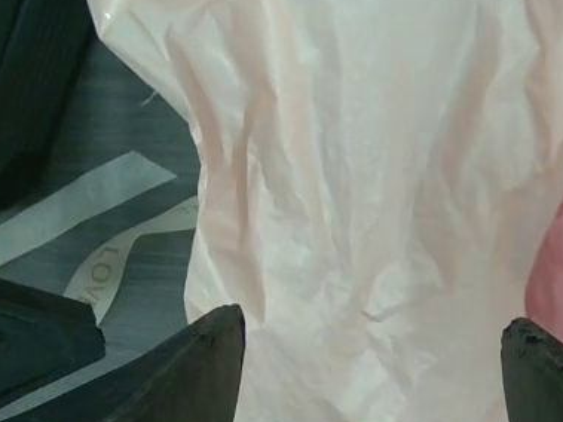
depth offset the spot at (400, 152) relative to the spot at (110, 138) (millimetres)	-133
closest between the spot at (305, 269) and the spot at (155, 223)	spot at (305, 269)
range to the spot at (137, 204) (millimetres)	380
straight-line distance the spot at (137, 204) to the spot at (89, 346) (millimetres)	133
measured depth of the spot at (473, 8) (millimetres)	240
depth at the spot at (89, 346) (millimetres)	259
